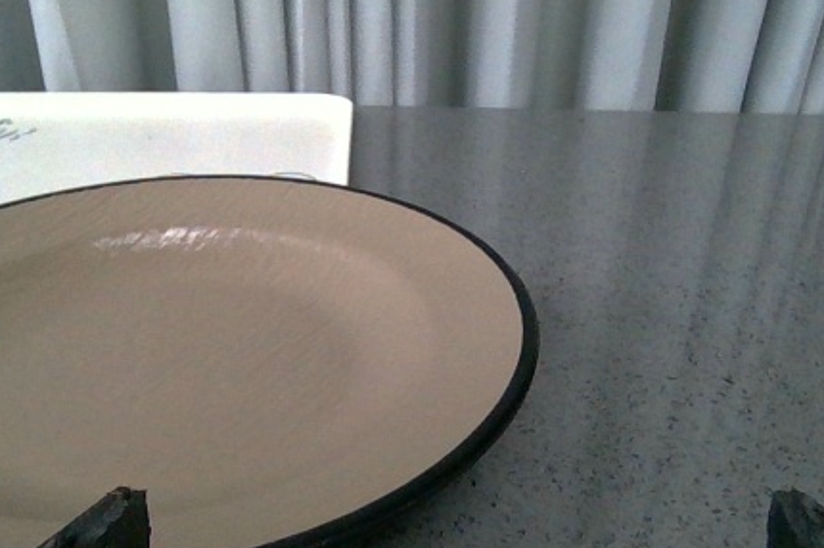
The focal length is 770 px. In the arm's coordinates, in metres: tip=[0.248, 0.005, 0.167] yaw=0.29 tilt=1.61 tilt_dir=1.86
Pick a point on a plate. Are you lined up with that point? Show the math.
Plate: at (274, 355)
Spot straight below the gripper: below the image
Gap right in the image: about -0.047 m
Gap up in the image: about 0.152 m
Image right, in the arm's axes = (cos(yaw), sin(yaw)) = (cos(0.29), sin(0.29)) = (0.958, 0.286)
Image up, in the arm's axes = (-sin(yaw), cos(yaw)) = (-0.286, 0.958)
Move = gap right * image right + gap up * image up = -0.047 * (0.958, 0.286) + 0.152 * (-0.286, 0.958) = (-0.088, 0.132) m
Target = tip + move = (0.248, 0.005) + (-0.088, 0.132) = (0.160, 0.137) m
Length of the move = sqrt((-0.088)^2 + 0.132^2) = 0.159 m
Lined up (within 0.02 m)? 0.159 >= 0.02, so no
